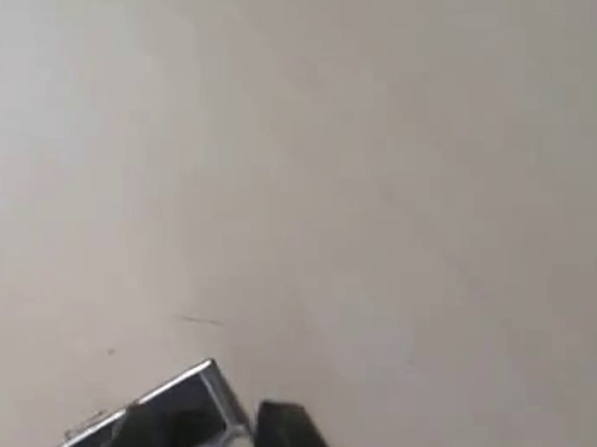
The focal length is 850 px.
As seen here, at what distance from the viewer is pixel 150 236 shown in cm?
31.7

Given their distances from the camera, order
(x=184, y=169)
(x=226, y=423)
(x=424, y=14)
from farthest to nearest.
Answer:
(x=424, y=14) > (x=184, y=169) > (x=226, y=423)

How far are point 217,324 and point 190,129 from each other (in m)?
0.078

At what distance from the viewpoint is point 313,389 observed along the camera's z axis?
304 mm

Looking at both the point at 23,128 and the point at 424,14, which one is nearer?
the point at 23,128

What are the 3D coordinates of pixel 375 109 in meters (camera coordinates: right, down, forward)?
(0.030, -0.045, 0.337)

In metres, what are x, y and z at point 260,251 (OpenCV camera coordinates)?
(-0.014, 0.011, 0.318)

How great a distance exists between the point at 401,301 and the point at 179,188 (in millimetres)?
94

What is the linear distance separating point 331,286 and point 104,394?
92 mm

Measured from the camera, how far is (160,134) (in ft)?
1.081

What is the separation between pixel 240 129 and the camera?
1.089ft

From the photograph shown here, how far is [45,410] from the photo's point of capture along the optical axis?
0.969 ft

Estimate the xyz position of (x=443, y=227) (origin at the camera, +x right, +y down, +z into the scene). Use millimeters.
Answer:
(54, 2, 324)

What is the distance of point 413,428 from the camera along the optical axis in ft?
0.990

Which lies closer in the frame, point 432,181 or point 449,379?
point 449,379

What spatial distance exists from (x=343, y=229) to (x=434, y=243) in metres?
0.034

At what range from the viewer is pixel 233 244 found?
0.318m

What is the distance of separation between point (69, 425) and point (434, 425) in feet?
0.422

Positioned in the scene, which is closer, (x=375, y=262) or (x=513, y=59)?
(x=375, y=262)

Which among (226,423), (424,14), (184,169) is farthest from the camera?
(424,14)

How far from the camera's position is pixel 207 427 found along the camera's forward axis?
0.214 meters

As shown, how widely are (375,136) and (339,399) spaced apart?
10.2cm

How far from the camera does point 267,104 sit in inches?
13.21
